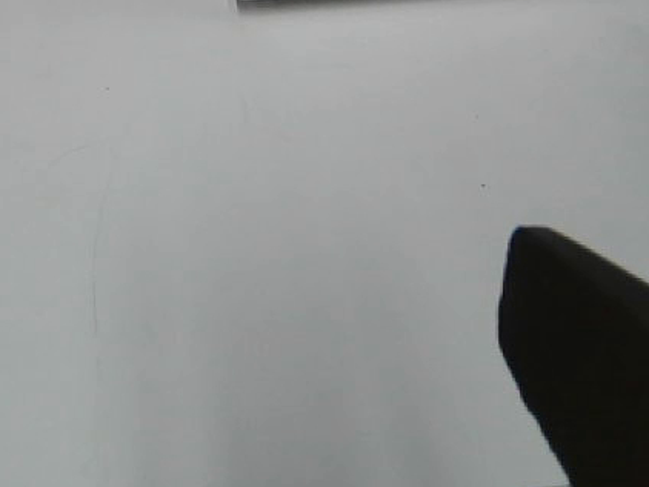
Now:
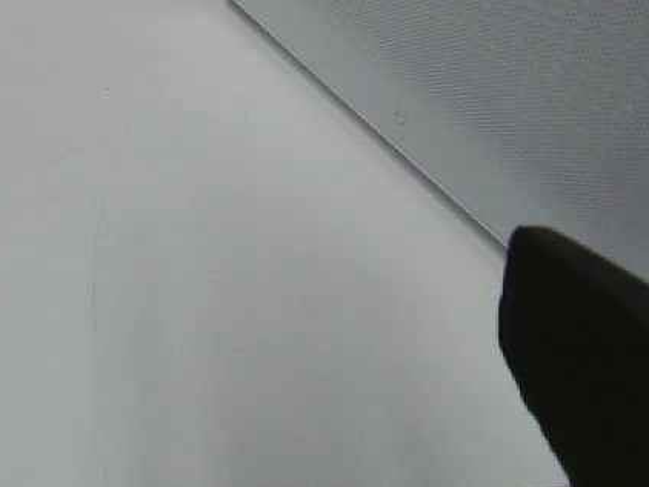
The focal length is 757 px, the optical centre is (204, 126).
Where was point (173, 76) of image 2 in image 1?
[172, 75]
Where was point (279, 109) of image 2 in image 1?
[279, 109]
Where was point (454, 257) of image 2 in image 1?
[455, 256]
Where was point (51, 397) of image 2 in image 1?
[51, 396]
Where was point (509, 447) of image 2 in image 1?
[510, 447]
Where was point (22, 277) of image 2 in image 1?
[22, 276]
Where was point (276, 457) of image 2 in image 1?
[276, 456]
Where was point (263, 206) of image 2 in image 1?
[263, 205]
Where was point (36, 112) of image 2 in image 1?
[35, 112]
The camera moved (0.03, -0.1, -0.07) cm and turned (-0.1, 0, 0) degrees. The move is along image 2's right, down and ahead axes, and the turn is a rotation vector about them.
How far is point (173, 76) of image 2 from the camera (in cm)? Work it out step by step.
Match in image 1: (172, 75)
Lens distortion: small
Without the rotation = (172, 75) rotated by (0.1, 0, 0) degrees = (172, 74)
Disparity in y = 74 - 76 = -2 px, too small to triangulate
Estimated depth ≈ 50.1 cm
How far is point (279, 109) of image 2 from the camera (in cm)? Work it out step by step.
Match in image 1: (279, 109)
Lens distortion: small
Without the rotation = (279, 109) rotated by (0.1, 0, 0) degrees = (279, 108)
Disparity in y = 108 - 109 = -1 px, too small to triangulate
Estimated depth ≈ 47.6 cm
